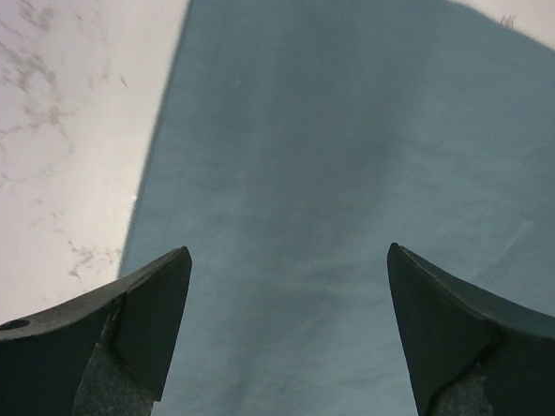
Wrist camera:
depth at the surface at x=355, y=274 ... 32.1 centimeters
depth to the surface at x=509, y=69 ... 29.4 centimeters
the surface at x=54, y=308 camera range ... 8.5 centimeters
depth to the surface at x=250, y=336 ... 32.1 centimeters
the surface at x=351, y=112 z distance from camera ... 28.4 centimeters
